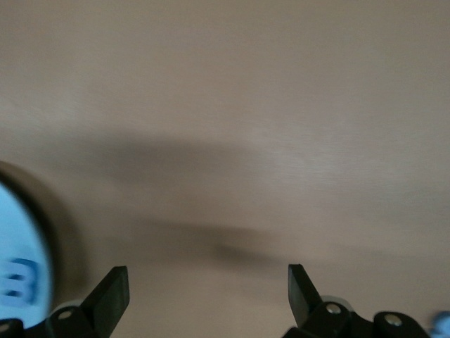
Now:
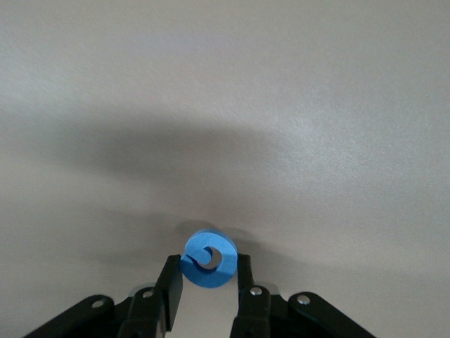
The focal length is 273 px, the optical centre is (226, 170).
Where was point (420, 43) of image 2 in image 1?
out of view
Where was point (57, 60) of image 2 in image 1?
[321, 190]
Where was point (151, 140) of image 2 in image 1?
[393, 242]
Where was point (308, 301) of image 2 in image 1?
on the gripper
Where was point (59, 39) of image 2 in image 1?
[323, 174]
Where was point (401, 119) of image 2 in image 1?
out of view
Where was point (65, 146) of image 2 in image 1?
[328, 251]
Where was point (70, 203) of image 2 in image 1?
[331, 293]
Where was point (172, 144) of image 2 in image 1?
[409, 244]
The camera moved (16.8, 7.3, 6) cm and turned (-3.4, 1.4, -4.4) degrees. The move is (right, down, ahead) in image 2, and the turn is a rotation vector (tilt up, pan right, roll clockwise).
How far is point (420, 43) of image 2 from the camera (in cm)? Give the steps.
Same point in image 1: out of view, so can't triangulate
Estimated depth: about 15.2 cm
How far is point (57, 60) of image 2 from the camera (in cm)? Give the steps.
Same point in image 1: (321, 190)
Lens distortion: small
Without the rotation = (321, 190) rotated by (3.4, -1.4, 4.4) degrees = (312, 181)
Disparity in x = 312 - 57 = 255 px
Pixels from centre = 312 - 226 = 86 px
Depth = (focal length * move right - pixels from centre * move ahead) / disparity = (273 * 16.8 - 86 * 6) / 255 = (4586.4 - 516) / 255 = 4070.4 / 255 = 16.0 cm
